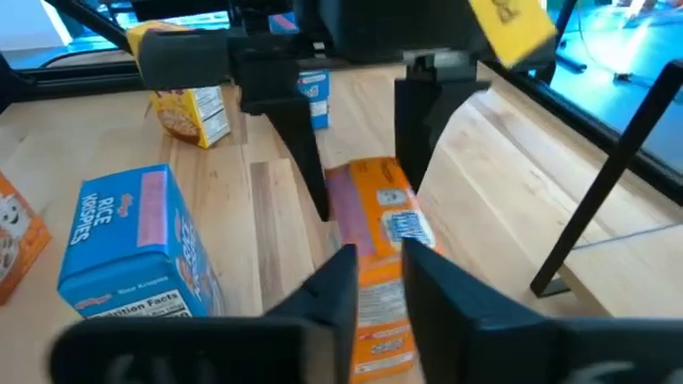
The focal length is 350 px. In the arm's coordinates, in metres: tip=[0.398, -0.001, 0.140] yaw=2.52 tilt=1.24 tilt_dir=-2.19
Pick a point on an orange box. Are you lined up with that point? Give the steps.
Orange box: pixel (25, 235)
Where the gripper would land if lowered vertically: below the picture
Error right in the picture: about -0.271 m
Error up in the picture: about 0.119 m
Picture right, in the arm's axes = (cos(yaw), sin(yaw)) = (cos(2.52), sin(2.52)) = (-0.813, 0.582)
Picture up, in the arm's axes = (-sin(yaw), cos(yaw)) = (-0.582, -0.813)
Move = error right * picture right + error up * picture up = -0.271 * (-0.813, 0.582) + 0.119 * (-0.582, -0.813) = (0.151, -0.254) m
New position = tip + move = (0.398, -0.001) + (0.151, -0.254) = (0.549, -0.255) m
Length of the move = sqrt(0.151^2 + (-0.254)^2) = 0.295 m
Lined up (within 0.02 m)? 0.295 >= 0.02, so no
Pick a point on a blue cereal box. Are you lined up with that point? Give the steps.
Blue cereal box: pixel (136, 272)
Where the gripper would land if lowered vertically: below the picture
Error right in the picture: about -0.097 m
Error up in the picture: about 0.015 m
Picture right, in the arm's axes = (cos(yaw), sin(yaw)) = (cos(2.52), sin(2.52)) = (-0.813, 0.582)
Picture up, in the arm's axes = (-sin(yaw), cos(yaw)) = (-0.582, -0.813)
Move = error right * picture right + error up * picture up = -0.097 * (-0.813, 0.582) + 0.015 * (-0.582, -0.813) = (0.070, -0.069) m
New position = tip + move = (0.398, -0.001) + (0.070, -0.069) = (0.468, -0.070) m
Length of the move = sqrt(0.070^2 + (-0.069)^2) = 0.098 m
Lined up (within 0.02 m)? 0.098 >= 0.02, so no
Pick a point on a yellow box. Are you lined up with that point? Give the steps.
Yellow box: pixel (190, 108)
Where the gripper would land if lowered vertically: below the picture
Error right in the picture: about -0.180 m
Error up in the picture: about 0.272 m
Picture right, in the arm's axes = (cos(yaw), sin(yaw)) = (cos(2.52), sin(2.52)) = (-0.813, 0.582)
Picture up, in the arm's axes = (-sin(yaw), cos(yaw)) = (-0.582, -0.813)
Move = error right * picture right + error up * picture up = -0.180 * (-0.813, 0.582) + 0.272 * (-0.582, -0.813) = (-0.012, -0.326) m
New position = tip + move = (0.398, -0.001) + (-0.012, -0.326) = (0.386, -0.327) m
Length of the move = sqrt((-0.012)^2 + (-0.326)^2) = 0.326 m
Lined up (within 0.02 m)? 0.326 >= 0.02, so no
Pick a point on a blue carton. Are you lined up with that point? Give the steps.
Blue carton: pixel (314, 84)
Where the gripper would land if lowered vertically: below the picture
Error right in the picture: about -0.049 m
Error up in the picture: about 0.311 m
Picture right, in the arm's axes = (cos(yaw), sin(yaw)) = (cos(2.52), sin(2.52)) = (-0.813, 0.582)
Picture up, in the arm's axes = (-sin(yaw), cos(yaw)) = (-0.582, -0.813)
Move = error right * picture right + error up * picture up = -0.049 * (-0.813, 0.582) + 0.311 * (-0.582, -0.813) = (-0.141, -0.281) m
New position = tip + move = (0.398, -0.001) + (-0.141, -0.281) = (0.257, -0.282) m
Length of the move = sqrt((-0.141)^2 + (-0.281)^2) = 0.314 m
Lined up (within 0.02 m)? 0.314 >= 0.02, so no
